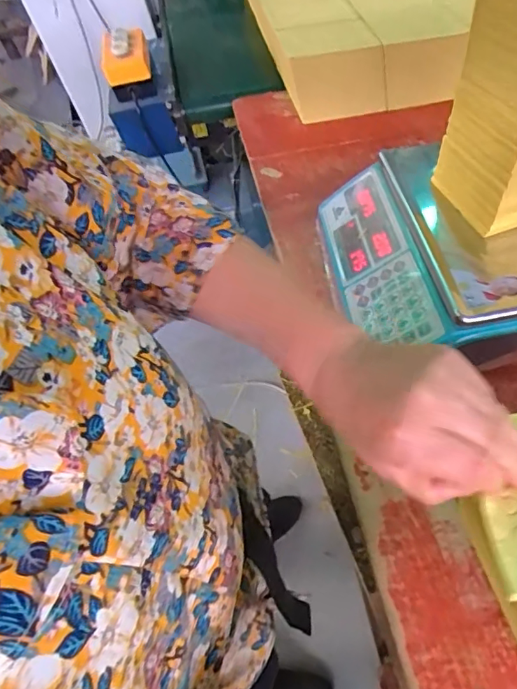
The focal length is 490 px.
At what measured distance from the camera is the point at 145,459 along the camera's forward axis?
259 millimetres

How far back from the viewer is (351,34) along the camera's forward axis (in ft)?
2.50

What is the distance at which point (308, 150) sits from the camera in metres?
0.79

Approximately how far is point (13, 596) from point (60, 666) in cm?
3.8

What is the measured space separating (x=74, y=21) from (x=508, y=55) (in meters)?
1.32

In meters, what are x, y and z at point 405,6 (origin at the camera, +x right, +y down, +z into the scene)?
(0.280, -0.634, 0.830)

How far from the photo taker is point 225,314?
364mm

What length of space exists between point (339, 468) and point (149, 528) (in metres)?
0.80

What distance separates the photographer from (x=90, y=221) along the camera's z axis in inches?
12.31

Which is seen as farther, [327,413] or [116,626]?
[327,413]

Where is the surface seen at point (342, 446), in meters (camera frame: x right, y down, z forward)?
(0.088, 0.093, 0.469)

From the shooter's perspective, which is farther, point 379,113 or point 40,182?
point 379,113

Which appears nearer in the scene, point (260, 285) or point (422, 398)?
point (422, 398)

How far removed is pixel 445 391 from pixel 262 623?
266mm

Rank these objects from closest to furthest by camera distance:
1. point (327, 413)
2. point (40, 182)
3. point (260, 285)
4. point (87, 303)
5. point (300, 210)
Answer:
point (87, 303), point (40, 182), point (327, 413), point (260, 285), point (300, 210)

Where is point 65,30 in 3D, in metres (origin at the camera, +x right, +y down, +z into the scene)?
(-0.462, -0.824, 1.372)

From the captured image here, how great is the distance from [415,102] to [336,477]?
0.74 metres

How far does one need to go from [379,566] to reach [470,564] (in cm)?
7.5

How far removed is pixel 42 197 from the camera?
0.29 m

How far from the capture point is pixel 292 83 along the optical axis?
2.725ft

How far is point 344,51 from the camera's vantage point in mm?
745

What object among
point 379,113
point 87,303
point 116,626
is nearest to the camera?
point 116,626

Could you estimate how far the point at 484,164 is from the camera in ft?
1.46
